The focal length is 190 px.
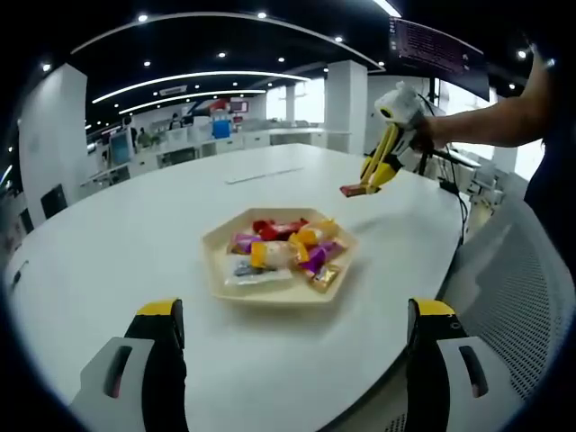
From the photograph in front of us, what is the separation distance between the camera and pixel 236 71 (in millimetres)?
3857

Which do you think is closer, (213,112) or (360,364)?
(360,364)

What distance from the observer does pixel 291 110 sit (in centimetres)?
545.7

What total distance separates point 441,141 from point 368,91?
5.378m

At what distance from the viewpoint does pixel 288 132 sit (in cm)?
289.2

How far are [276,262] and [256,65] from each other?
19.040 ft

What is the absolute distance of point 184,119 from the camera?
4.589 m

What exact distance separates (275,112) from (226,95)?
1.872 metres

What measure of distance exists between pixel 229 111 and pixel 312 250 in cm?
548.0

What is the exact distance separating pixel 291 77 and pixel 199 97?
321.6 cm

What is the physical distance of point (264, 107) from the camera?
18.146 feet

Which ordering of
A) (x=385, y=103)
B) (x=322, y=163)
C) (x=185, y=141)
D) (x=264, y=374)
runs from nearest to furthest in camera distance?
(x=264, y=374)
(x=385, y=103)
(x=322, y=163)
(x=185, y=141)

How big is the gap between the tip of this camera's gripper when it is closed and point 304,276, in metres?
0.104

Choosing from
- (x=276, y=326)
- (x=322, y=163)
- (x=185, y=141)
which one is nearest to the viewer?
(x=276, y=326)

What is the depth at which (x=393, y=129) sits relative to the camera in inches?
11.14

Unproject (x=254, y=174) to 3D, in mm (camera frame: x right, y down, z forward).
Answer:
(-138, -158, 643)

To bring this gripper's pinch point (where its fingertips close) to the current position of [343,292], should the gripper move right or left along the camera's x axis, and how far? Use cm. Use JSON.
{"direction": "right", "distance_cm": 6.2}

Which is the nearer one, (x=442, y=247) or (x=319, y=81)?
(x=442, y=247)

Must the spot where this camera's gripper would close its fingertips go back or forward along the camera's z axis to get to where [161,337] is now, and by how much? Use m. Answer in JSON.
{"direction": "back", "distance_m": 0.070}

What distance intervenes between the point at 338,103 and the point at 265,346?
15.425 feet

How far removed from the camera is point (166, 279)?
21.6 centimetres

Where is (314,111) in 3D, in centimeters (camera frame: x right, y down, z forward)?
(61.6, -322.8, 500.9)

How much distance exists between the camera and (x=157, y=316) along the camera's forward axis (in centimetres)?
6.5

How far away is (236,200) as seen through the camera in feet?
1.477

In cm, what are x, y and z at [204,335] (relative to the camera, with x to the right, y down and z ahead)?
(-9.2, 12.0, 15.5)

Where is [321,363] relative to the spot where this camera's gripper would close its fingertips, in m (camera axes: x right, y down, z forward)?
(0.028, 0.081, 0.012)
